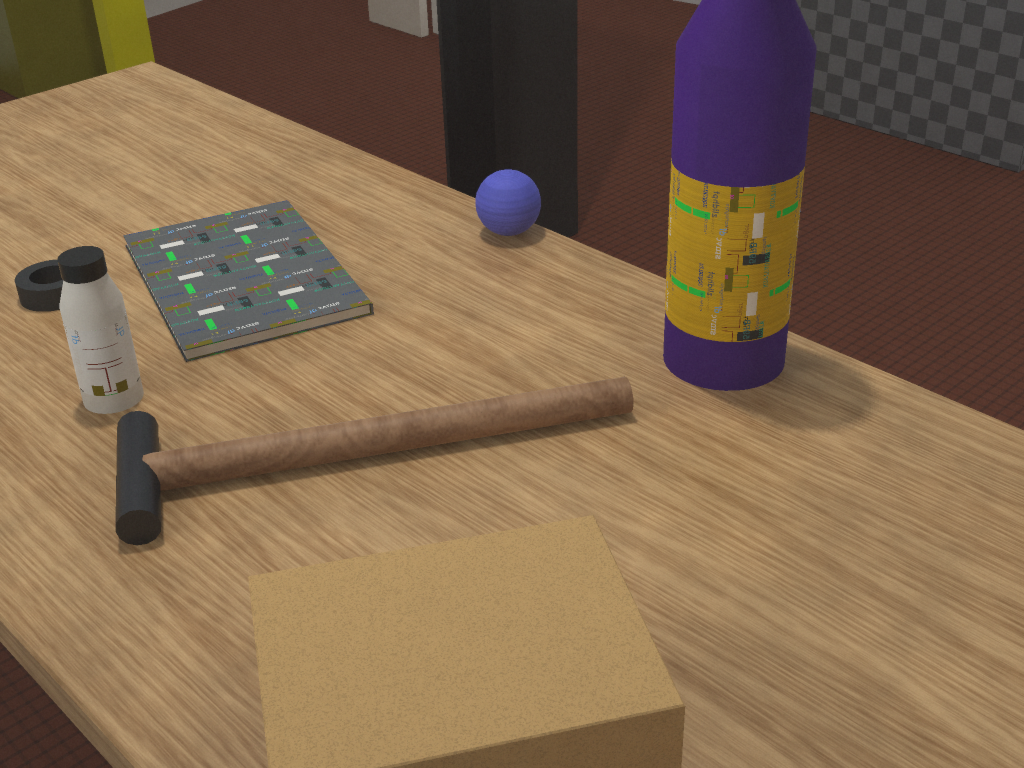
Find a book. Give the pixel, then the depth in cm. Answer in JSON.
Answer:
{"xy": [243, 279], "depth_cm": 104.3}

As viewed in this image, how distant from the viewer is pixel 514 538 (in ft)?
2.126

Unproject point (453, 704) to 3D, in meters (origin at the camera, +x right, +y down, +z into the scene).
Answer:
(-0.025, 0.138, 0.555)

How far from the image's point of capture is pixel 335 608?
23.95 inches

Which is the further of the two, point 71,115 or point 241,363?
point 71,115

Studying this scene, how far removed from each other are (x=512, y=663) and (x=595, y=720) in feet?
0.162

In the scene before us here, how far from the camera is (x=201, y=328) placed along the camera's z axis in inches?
38.51

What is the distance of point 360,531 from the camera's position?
785mm

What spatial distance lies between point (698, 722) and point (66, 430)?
0.486 m

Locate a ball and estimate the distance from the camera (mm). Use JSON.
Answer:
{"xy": [508, 202], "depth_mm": 1082}

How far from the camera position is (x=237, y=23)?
4.246 meters

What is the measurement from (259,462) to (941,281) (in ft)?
6.891

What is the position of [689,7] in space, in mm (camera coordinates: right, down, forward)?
(587, -1245, 4252)

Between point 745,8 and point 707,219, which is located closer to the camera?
point 745,8

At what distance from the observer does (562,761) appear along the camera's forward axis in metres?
0.552

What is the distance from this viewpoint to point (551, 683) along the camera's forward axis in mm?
564

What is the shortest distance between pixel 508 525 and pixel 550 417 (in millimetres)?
101

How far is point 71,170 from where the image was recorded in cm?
127.0

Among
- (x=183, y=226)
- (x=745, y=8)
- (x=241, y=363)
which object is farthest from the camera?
(x=183, y=226)
